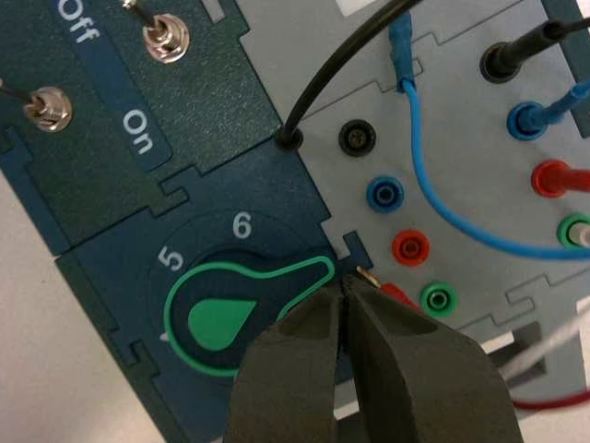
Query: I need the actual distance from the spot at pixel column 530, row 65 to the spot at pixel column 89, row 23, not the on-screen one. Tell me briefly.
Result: Roughly 16.0 centimetres.
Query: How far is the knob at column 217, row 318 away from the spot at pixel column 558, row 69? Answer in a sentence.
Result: It's about 14.7 centimetres.
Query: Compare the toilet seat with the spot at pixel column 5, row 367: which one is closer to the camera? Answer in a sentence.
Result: I don't see any toilet seat in this image.
